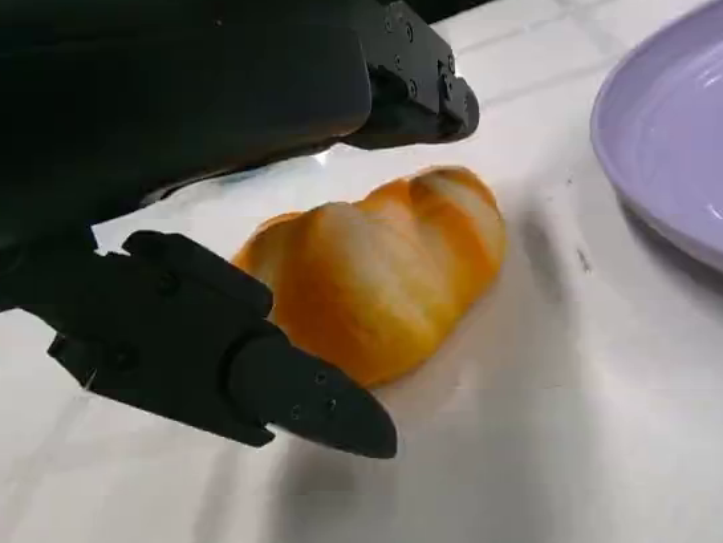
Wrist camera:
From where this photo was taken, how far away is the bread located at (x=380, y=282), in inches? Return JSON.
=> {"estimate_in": 5.8}
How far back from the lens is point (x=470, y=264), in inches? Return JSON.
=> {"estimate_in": 6.4}
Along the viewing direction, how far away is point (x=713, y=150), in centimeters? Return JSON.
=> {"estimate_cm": 18.1}
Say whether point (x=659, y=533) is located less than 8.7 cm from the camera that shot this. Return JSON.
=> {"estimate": false}
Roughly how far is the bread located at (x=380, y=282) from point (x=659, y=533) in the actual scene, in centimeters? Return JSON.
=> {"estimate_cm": 8.8}
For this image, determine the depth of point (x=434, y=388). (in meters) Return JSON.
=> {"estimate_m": 0.161}
